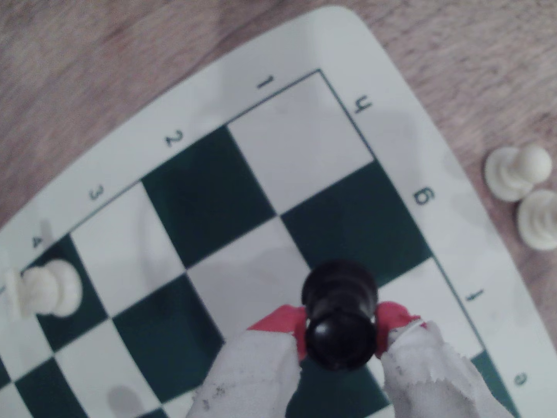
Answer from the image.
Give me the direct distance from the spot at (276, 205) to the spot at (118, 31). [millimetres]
103 mm

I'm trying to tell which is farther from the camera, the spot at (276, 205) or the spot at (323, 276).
the spot at (276, 205)

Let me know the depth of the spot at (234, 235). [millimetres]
161 mm

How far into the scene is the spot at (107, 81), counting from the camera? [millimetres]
175 mm

